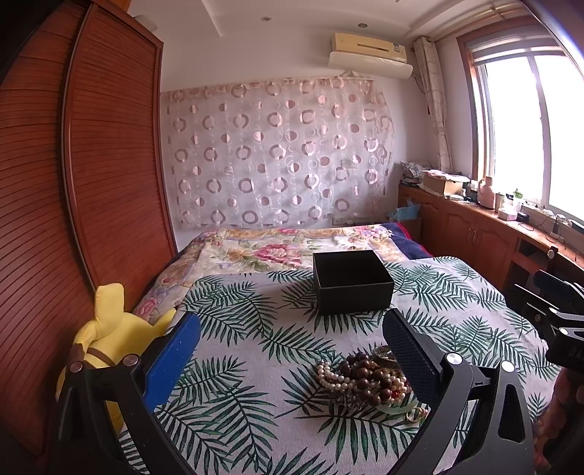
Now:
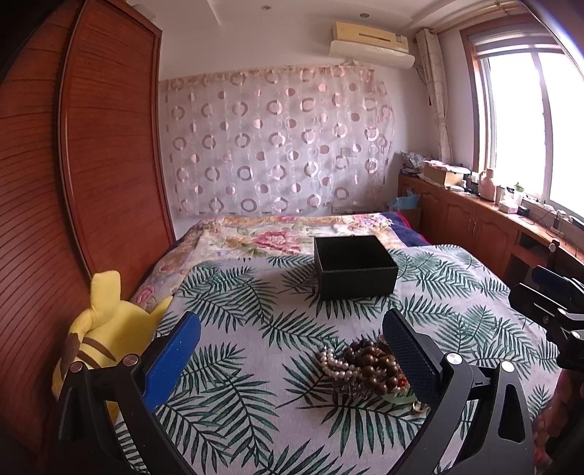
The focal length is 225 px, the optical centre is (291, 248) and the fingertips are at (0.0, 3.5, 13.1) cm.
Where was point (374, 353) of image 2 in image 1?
[368, 366]
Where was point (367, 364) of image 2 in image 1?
[362, 377]
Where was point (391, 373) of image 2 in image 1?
[385, 385]
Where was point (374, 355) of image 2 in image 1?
[369, 368]
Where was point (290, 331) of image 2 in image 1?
[289, 345]
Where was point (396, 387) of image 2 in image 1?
[390, 398]
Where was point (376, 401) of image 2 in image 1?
[371, 411]
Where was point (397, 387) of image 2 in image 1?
[391, 398]
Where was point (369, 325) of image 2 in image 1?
[365, 338]
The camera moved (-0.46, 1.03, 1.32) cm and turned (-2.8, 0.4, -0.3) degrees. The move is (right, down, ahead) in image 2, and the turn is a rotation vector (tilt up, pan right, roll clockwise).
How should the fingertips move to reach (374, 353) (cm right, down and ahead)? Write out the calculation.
Match in image 1: (368, 366)
Lens distortion: too large to triangulate
Depth ≈ 22.2 cm
Right of the camera ≈ 9.3 cm
Down from the camera ≈ 11.8 cm
From the fingertips = (right, down, depth) − fingertips = (9.3, 11.8, 22.2) − (0.0, 3.5, 13.1) = (9.3, 8.3, 9.1) cm
Between the fingers? no
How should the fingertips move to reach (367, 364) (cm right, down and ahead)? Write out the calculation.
Match in image 1: (362, 377)
Lens distortion: too large to triangulate
Depth ≈ 21.0 cm
Right of the camera ≈ 8.2 cm
Down from the camera ≈ 12.5 cm
From the fingertips = (right, down, depth) − fingertips = (8.2, 12.5, 21.0) − (0.0, 3.5, 13.1) = (8.2, 9.0, 7.9) cm
Between the fingers? no
